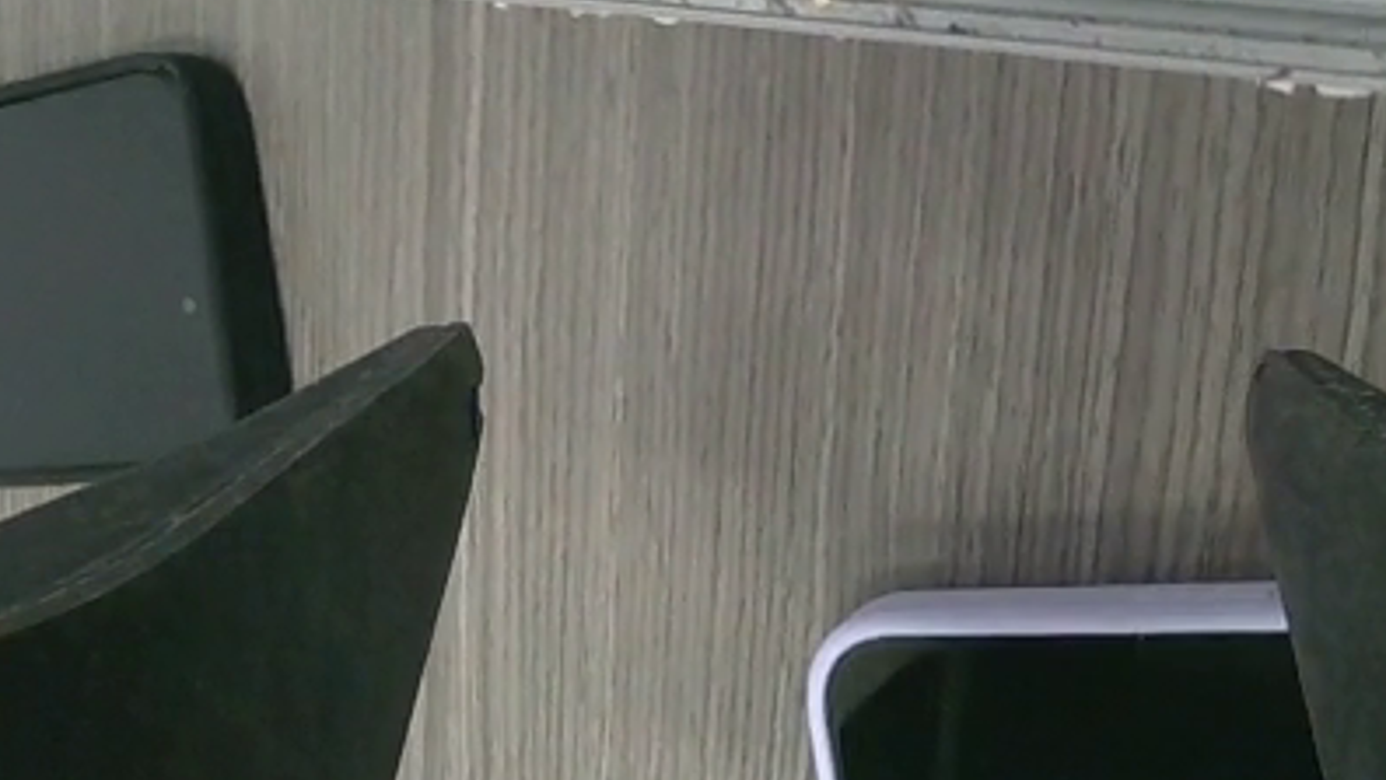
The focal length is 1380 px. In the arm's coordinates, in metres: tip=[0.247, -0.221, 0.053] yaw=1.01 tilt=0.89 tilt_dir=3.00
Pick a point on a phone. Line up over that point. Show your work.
Phone: at (19, 285)
Spot straight below the gripper: (1005, 331)
Error right in the image ≈ -0.195 m
Error up in the image ≈ -0.005 m (measured in the arm's xy plane; from this camera angle, the point appears above the landing spot)
Image right, in the arm's axes = (cos(yaw), sin(yaw)) = (cos(1.01), sin(1.01)) = (0.532, 0.847)
Image up, in the arm's axes = (-sin(yaw), cos(yaw)) = (-0.847, 0.532)
Move = error right × image right + error up × image up = -0.195 × (0.532, 0.847) + (-0.005) × (-0.847, 0.532) = (-0.100, -0.168) m
Target = tip + move = (0.247, -0.221) + (-0.100, -0.168) = (0.147, -0.389) m
Length of the move = √((-0.100)² + (-0.168)²) = 0.196 m
Lined up before the move (within 0.02 m)? 0.196 ≥ 0.02, so no
